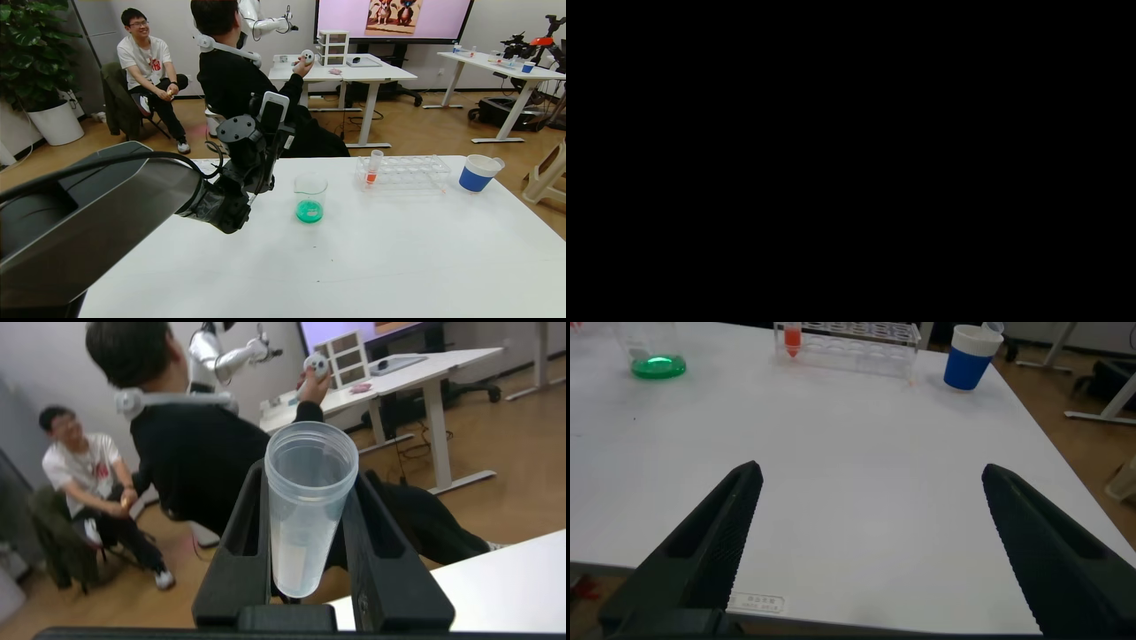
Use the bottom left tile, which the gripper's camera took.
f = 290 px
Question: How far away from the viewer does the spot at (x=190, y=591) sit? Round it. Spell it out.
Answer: One hundred sixty-seven centimetres.

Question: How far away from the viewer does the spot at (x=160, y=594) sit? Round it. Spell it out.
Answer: One hundred seventy-four centimetres.

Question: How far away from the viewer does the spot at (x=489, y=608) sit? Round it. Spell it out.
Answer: Twenty-nine centimetres.

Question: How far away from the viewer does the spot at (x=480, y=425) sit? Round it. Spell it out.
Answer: Two hundred twenty-four centimetres.

